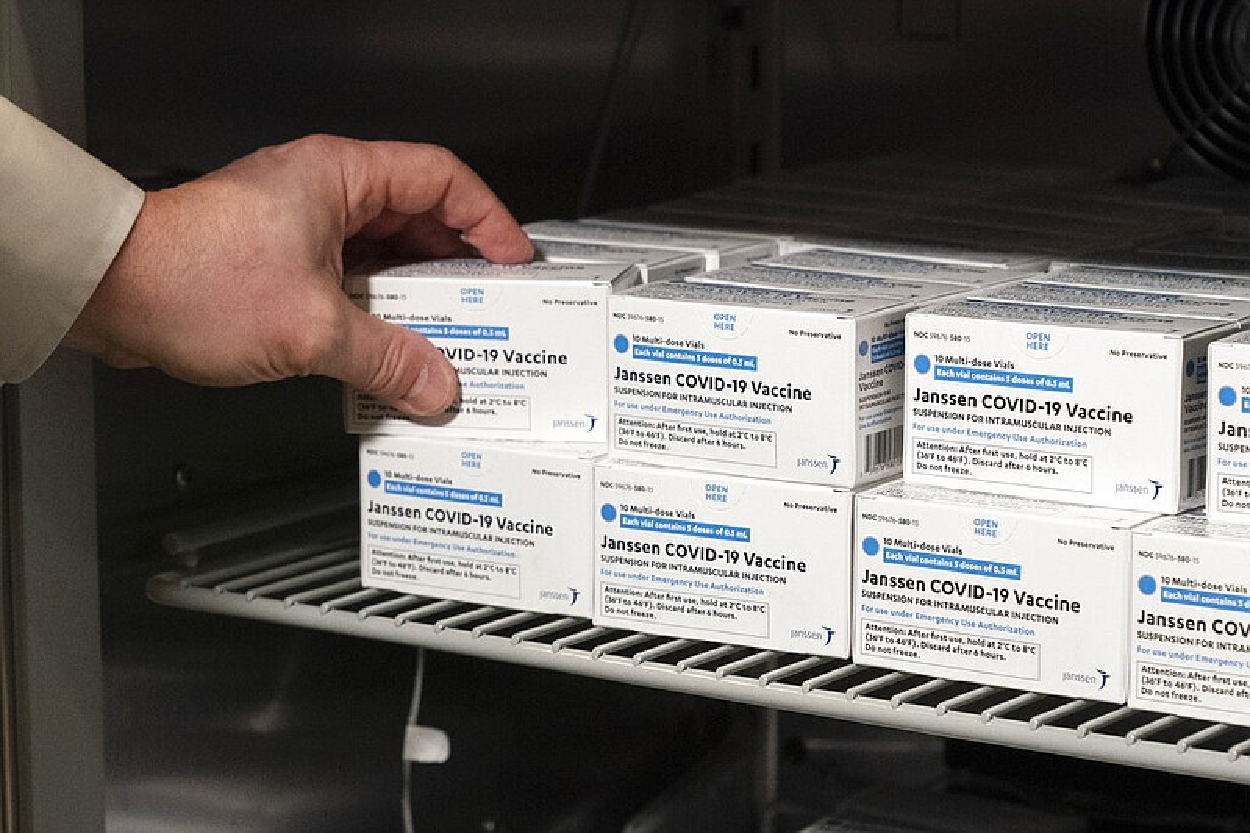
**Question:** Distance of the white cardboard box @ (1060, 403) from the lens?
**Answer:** 95.2 cm.

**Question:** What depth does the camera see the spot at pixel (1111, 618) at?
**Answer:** 94.4 cm.

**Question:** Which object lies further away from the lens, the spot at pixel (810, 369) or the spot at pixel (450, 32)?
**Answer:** The spot at pixel (450, 32).

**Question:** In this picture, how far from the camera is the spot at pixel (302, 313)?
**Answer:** 101.1 cm.

